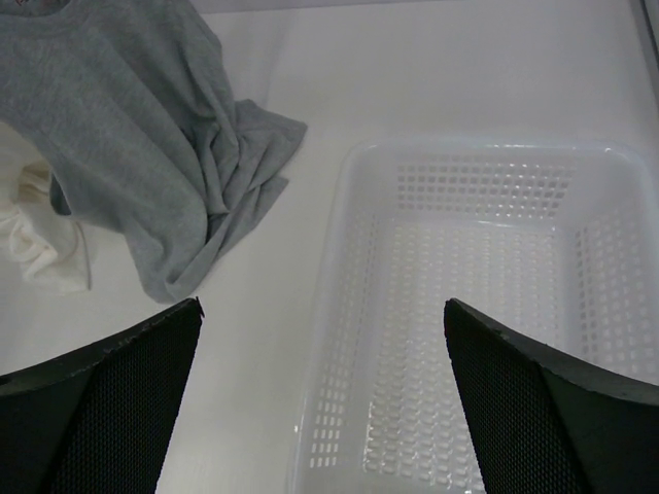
nearer the camera, pixel (629,191) or pixel (457,41):
Pixel (629,191).
pixel (161,338) vs pixel (70,75) farther:
Pixel (70,75).
pixel (422,167) camera range:
39.8 centimetres.
3D distance between pixel (629,191) and pixel (70,75):
48.4 centimetres.
pixel (470,293) depth:
42.0 centimetres.
